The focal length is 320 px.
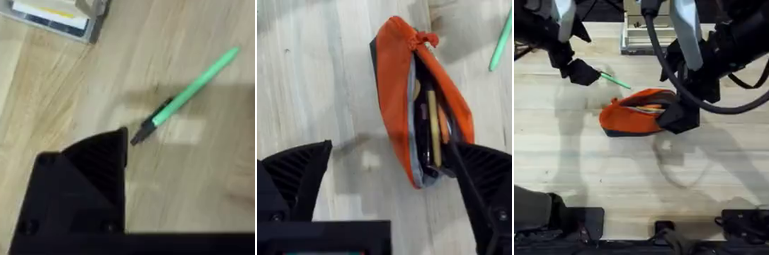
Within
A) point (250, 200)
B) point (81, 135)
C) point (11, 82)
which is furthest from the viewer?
point (11, 82)

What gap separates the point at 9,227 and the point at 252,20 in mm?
358

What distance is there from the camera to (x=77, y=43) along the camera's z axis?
14.87 inches

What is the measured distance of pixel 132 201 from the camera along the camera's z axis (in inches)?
13.89

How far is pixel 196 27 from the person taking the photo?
1.122 feet

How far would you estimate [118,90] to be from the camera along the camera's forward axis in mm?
362

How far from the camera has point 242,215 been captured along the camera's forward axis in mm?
323

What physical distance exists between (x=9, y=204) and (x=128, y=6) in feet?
0.89

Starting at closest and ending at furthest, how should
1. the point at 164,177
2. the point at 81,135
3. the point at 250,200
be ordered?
the point at 250,200, the point at 164,177, the point at 81,135

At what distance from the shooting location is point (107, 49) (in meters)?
0.37

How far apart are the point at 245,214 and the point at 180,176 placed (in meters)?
0.07

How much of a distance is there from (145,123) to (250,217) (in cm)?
13.9

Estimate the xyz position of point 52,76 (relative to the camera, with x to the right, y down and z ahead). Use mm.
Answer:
(-90, -61, 385)

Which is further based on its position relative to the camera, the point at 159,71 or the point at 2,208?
the point at 2,208

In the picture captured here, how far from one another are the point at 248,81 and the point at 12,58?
10.94 inches

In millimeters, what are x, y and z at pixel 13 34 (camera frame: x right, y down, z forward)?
(-141, -116, 402)

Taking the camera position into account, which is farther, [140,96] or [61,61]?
[61,61]

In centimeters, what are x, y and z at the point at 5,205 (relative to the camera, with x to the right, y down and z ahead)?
(-14.7, 9.4, 39.5)

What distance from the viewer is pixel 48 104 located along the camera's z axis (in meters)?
0.38

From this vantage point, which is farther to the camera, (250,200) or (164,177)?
(164,177)

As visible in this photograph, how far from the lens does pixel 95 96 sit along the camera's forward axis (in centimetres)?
36.9

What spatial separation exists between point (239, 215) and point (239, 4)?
21.3 centimetres

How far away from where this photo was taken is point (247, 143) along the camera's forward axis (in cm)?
32.4
